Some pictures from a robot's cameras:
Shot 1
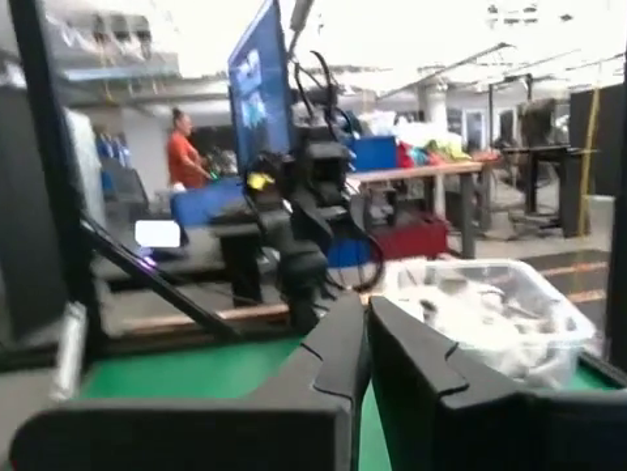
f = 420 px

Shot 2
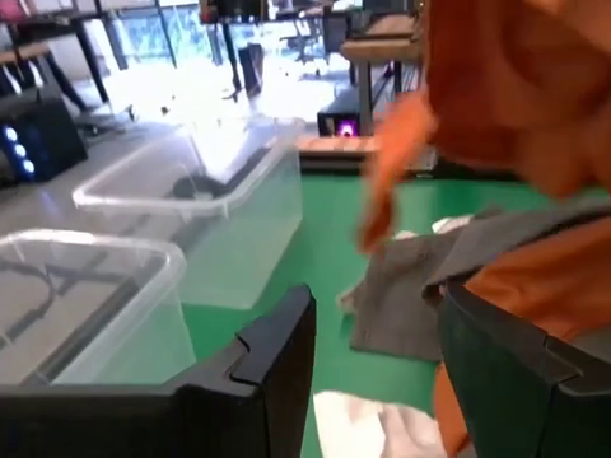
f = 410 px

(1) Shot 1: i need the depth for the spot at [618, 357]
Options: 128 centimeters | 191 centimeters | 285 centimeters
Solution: 191 centimeters
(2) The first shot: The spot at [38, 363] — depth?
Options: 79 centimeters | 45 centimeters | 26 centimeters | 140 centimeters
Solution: 79 centimeters
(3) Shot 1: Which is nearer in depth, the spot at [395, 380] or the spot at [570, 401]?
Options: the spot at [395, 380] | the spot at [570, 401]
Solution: the spot at [570, 401]
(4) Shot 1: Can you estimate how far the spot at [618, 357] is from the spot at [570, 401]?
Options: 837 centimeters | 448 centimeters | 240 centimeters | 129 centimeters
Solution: 240 centimeters
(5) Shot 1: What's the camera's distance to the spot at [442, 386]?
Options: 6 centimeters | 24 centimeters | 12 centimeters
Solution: 6 centimeters
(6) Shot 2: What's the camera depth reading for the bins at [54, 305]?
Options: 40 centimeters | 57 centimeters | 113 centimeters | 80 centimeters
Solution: 40 centimeters
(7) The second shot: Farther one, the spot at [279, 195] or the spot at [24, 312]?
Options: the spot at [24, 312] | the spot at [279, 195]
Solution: the spot at [279, 195]
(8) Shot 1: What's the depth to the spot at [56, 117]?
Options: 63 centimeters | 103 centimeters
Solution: 63 centimeters
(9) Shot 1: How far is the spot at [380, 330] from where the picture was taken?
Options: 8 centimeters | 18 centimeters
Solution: 8 centimeters
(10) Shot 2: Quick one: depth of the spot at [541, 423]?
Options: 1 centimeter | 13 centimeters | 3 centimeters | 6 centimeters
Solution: 6 centimeters
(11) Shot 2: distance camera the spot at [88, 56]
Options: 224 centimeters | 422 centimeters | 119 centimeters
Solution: 422 centimeters
